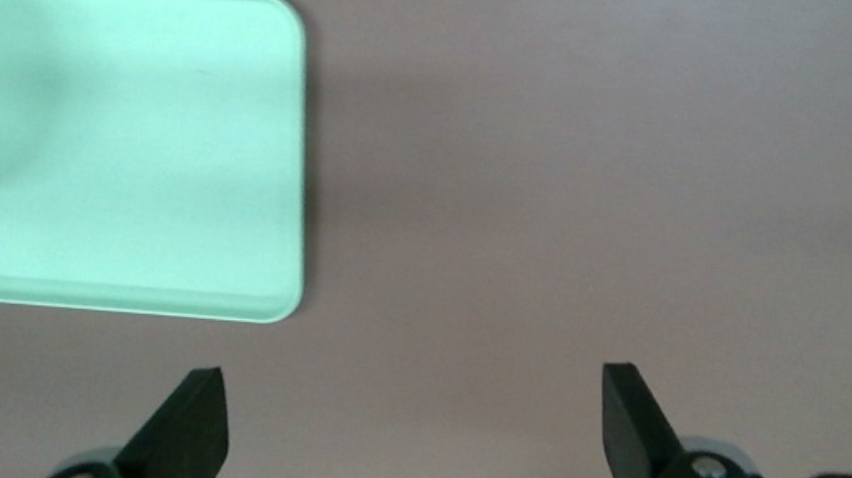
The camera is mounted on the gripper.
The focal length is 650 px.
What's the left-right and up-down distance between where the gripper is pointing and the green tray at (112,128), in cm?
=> The offset is 26.1 cm to the left and 3.1 cm up.
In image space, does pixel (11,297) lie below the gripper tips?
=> No.
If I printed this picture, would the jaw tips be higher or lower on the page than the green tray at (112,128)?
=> In the picture, the jaw tips appear lower than the green tray at (112,128).
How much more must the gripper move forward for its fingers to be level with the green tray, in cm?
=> Approximately 35.3 cm.
